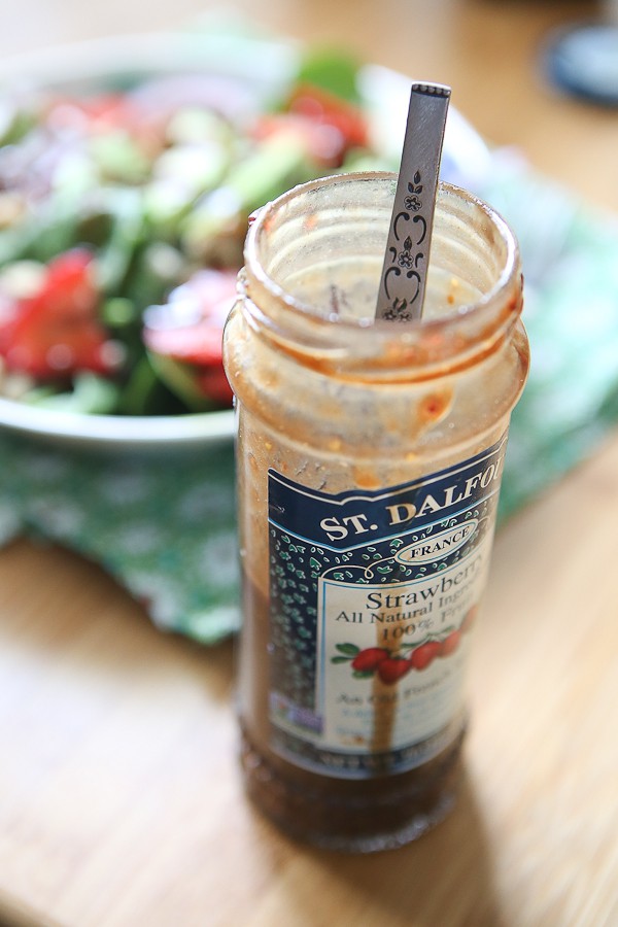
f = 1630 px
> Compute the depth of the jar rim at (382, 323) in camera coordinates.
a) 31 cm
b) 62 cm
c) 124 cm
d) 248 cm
a) 31 cm
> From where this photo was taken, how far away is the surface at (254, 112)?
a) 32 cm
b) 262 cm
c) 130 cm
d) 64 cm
d) 64 cm
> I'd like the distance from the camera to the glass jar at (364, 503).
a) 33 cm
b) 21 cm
a) 33 cm
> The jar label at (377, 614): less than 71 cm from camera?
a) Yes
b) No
a) Yes
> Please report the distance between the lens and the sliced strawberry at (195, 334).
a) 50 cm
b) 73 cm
a) 50 cm
